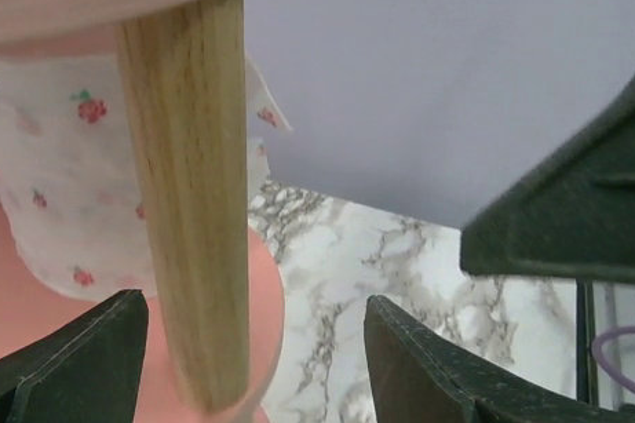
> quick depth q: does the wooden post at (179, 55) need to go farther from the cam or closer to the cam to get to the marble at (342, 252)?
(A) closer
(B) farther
B
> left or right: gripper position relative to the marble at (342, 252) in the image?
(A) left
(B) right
A
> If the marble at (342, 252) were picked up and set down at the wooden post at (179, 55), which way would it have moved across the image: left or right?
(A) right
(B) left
B
